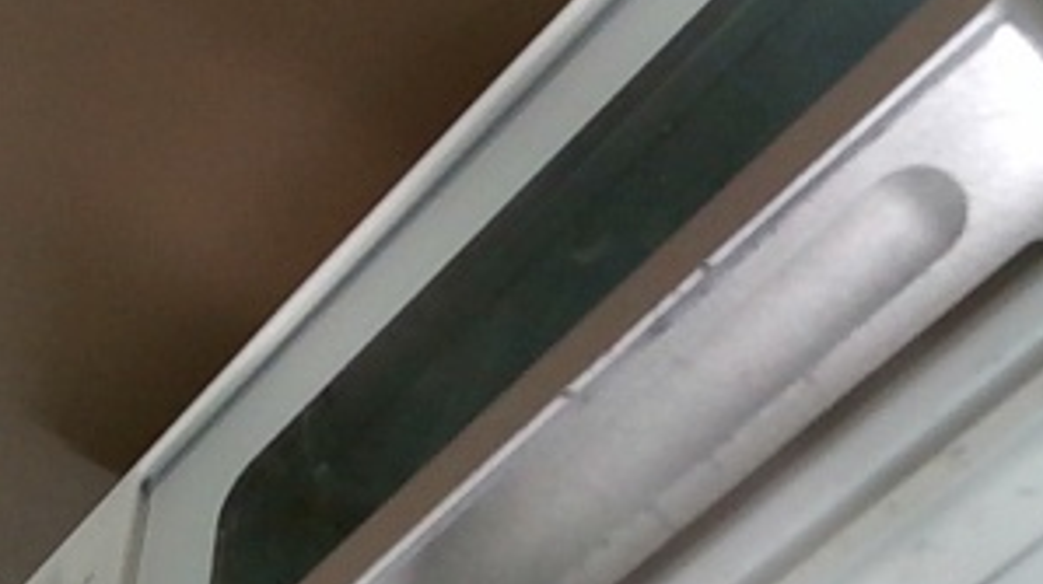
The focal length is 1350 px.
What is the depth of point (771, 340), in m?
0.140
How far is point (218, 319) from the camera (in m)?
0.355
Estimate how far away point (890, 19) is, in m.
0.203
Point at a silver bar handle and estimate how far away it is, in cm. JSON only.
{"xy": [722, 368], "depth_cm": 14.2}
